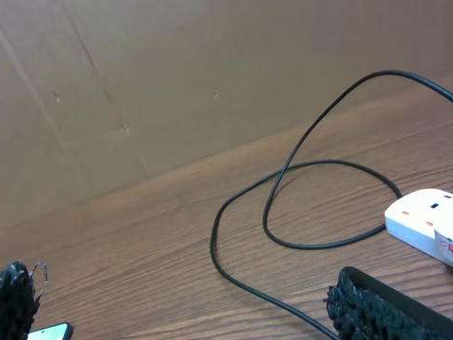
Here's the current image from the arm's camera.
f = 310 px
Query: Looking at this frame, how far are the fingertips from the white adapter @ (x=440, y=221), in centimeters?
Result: 25.1 centimeters
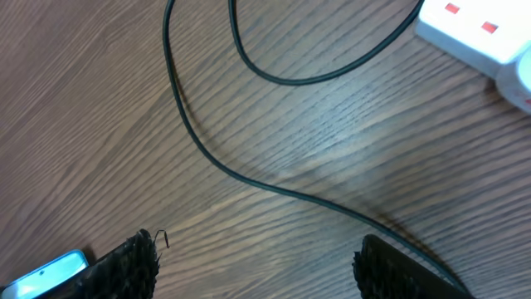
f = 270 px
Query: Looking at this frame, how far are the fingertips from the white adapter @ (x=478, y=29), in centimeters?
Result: 17.0 centimeters
